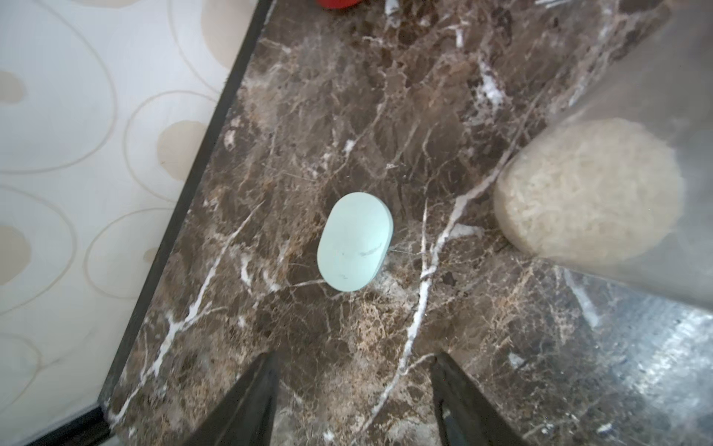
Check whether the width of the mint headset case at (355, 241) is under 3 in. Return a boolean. True
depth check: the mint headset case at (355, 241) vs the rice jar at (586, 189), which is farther mint headset case
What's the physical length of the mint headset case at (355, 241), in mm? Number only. 60
